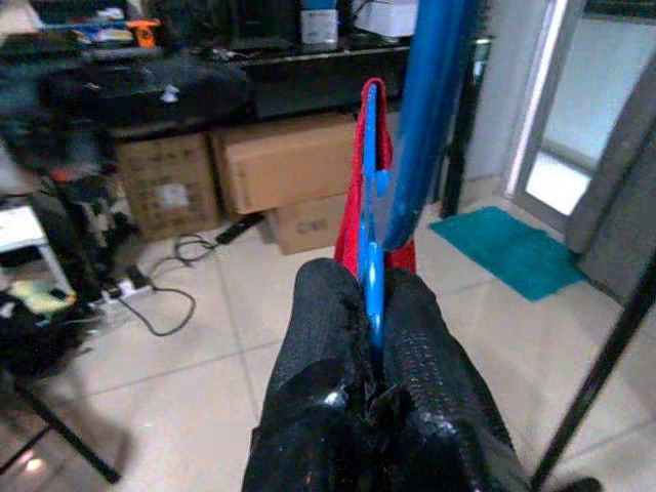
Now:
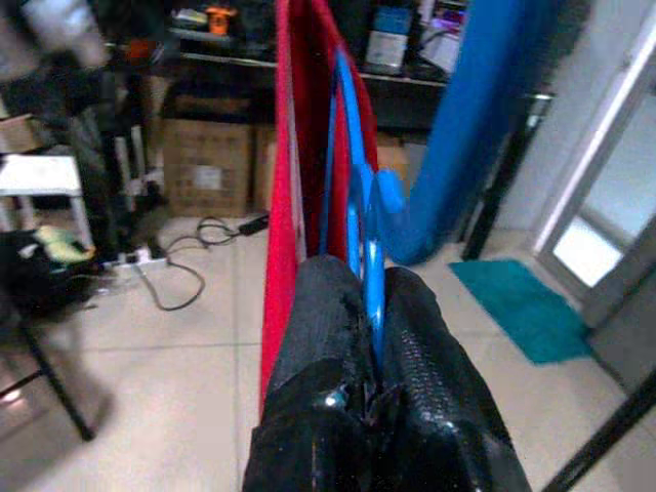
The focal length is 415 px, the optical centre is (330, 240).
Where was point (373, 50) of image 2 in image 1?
[307, 30]
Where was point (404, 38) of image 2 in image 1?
[334, 12]
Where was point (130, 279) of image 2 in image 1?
[119, 314]
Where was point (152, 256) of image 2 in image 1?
[135, 286]
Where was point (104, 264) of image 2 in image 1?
[89, 306]
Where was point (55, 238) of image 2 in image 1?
[32, 291]
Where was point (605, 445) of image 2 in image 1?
[612, 355]
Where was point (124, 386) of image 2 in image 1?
[139, 420]
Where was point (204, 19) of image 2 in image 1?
[129, 36]
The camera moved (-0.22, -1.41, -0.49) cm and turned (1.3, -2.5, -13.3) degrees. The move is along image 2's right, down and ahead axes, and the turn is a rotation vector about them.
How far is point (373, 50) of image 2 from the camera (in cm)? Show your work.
Same point in image 1: (307, 30)
Lens distortion: small
Corrected for the turn = (307, 30) rotated by (-1.3, 2.5, 13.3) degrees = (372, 44)
Shift in y = 44 − 50 = -6 px, too small to triangulate
Depth by eye ≈ 124.8 cm
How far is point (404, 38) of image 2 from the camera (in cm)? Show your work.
Same point in image 1: (334, 12)
Lens distortion: small
Corrected for the turn = (334, 12) rotated by (-1.3, 2.5, 13.3) degrees = (403, 32)
Shift in y = 32 − 38 = -6 px, too small to triangulate
Depth by eye ≈ 122.8 cm
